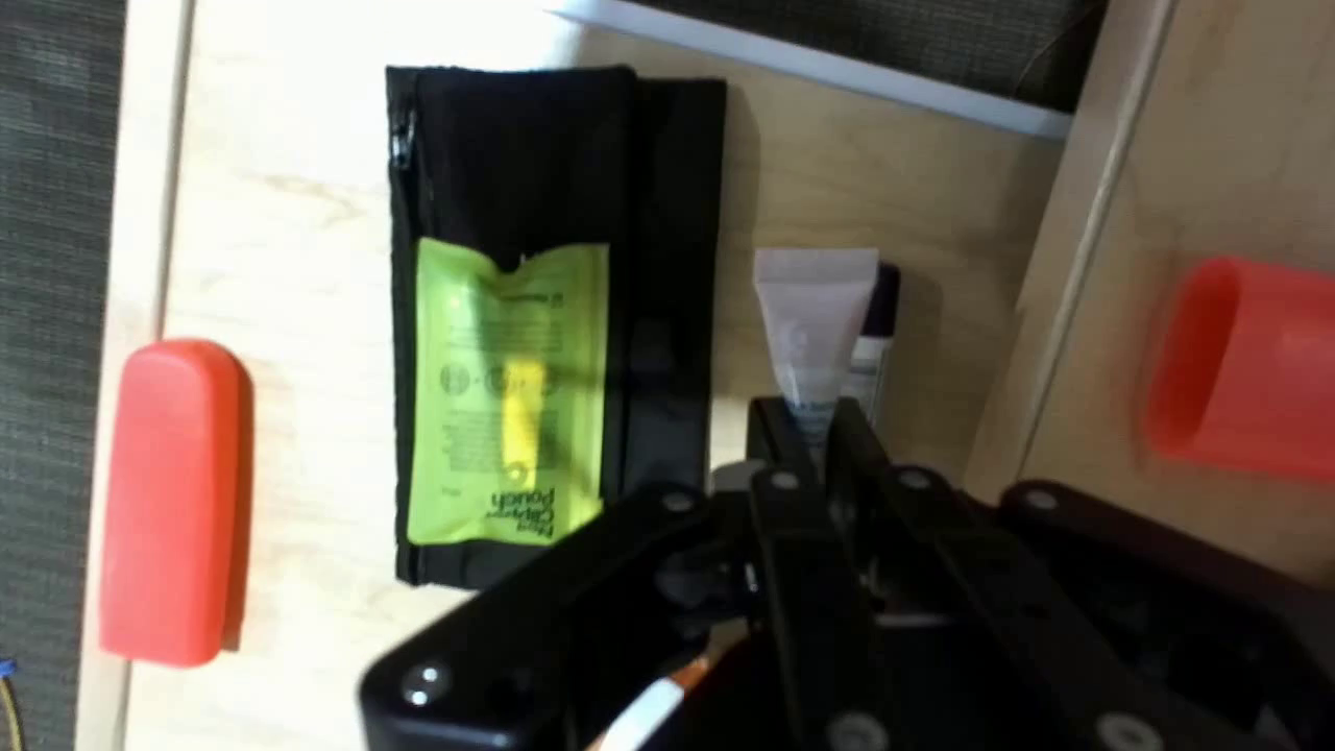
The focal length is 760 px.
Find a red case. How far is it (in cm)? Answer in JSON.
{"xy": [167, 501], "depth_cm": 26.1}
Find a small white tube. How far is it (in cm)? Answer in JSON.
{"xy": [811, 314], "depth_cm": 16.4}
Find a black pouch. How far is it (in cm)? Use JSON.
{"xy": [673, 187], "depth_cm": 23.5}
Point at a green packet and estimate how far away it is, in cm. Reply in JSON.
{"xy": [511, 397], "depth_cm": 23.7}
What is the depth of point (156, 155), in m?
0.251
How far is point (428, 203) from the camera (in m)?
0.232
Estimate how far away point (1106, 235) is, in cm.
16.6
